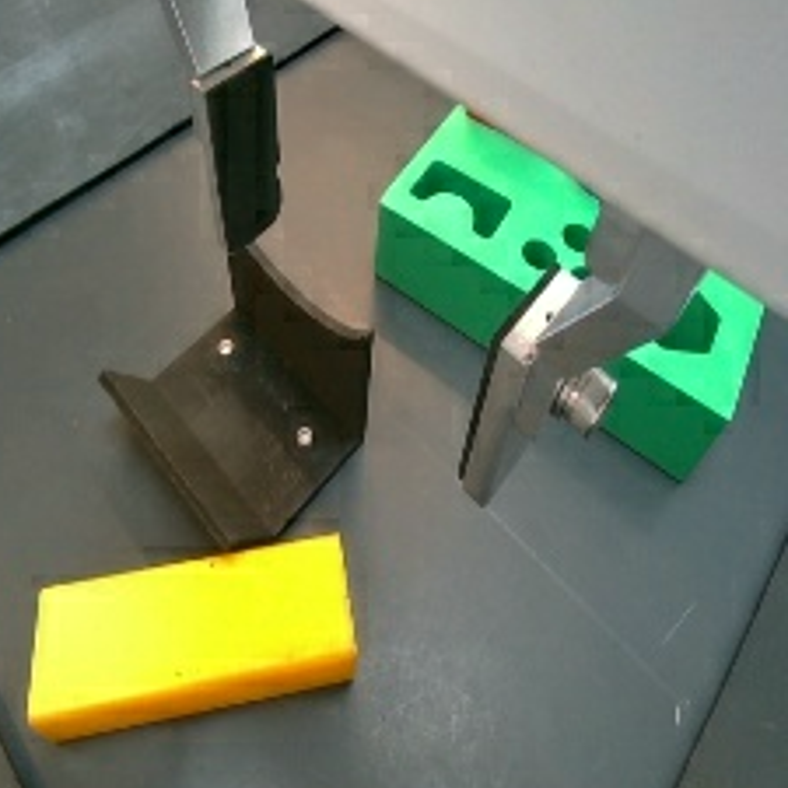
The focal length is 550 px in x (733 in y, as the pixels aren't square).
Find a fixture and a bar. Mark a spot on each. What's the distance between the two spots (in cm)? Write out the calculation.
Fixture: pixel (243, 408), depth ≈ 34.6 cm
Bar: pixel (194, 639), depth ≈ 25.7 cm
Difference in the image plane ≈ 8.5 cm
Depth difference = 34.6 - 25.7 = 8.9 cm
Straight-line distance = √(difference in the image plane² + depth difference²) = √(8.5² + 8.9²) = 12.3 cm
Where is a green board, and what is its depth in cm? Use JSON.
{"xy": [453, 169], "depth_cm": 38.8}
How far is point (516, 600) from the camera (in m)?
0.300
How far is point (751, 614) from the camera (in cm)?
29.7
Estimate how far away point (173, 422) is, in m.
0.332
